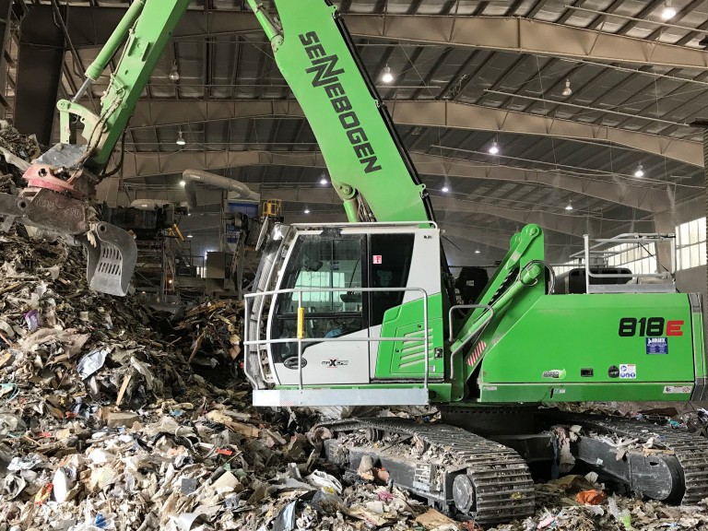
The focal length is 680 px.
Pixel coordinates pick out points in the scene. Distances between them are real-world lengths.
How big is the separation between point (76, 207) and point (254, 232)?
11618 millimetres

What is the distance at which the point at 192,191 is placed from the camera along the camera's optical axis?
20378 millimetres

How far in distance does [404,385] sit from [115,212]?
11707 mm

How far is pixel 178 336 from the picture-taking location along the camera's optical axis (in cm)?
1225

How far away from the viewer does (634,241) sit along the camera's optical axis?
272 inches

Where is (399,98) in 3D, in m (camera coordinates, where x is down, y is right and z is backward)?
(-5.45, 1.49, -22.18)

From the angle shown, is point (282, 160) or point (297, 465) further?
point (282, 160)

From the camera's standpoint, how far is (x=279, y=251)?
6697 mm

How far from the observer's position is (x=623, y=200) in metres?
28.6

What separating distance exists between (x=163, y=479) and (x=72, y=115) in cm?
375

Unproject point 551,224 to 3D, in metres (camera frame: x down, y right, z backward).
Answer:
(-2.09, 10.09, -34.75)

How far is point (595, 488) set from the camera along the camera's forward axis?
7.26 meters

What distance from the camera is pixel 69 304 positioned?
9653mm

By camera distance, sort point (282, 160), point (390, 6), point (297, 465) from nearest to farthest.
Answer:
point (297, 465), point (390, 6), point (282, 160)

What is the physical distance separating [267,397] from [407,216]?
235 cm

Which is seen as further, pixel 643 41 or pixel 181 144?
pixel 181 144

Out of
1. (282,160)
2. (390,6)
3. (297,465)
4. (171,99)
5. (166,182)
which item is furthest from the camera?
(166,182)

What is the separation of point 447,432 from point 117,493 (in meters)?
3.13

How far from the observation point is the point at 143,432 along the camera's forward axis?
7.03 m

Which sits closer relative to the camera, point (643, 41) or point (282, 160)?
point (643, 41)

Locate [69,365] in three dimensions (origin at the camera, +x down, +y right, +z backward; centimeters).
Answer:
(127, -360, -860)

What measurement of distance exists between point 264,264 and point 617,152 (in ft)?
71.3

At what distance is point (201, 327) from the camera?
40.3ft
